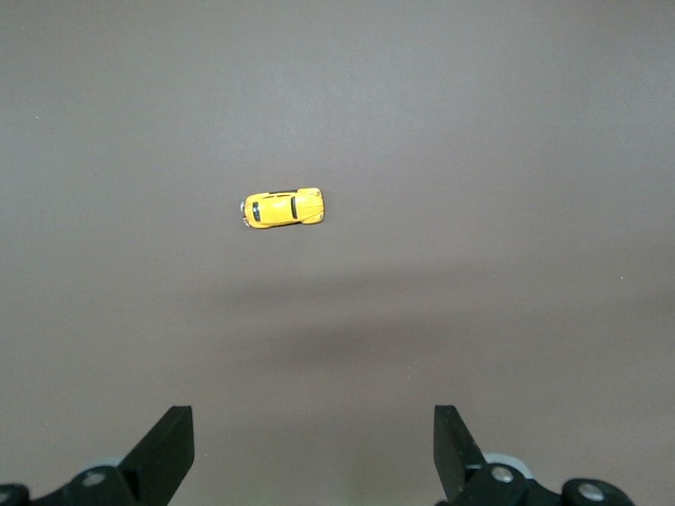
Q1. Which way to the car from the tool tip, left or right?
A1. Left.

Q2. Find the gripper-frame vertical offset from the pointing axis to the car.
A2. 9.1 cm up.

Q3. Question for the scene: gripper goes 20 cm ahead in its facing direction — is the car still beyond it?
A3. Yes.

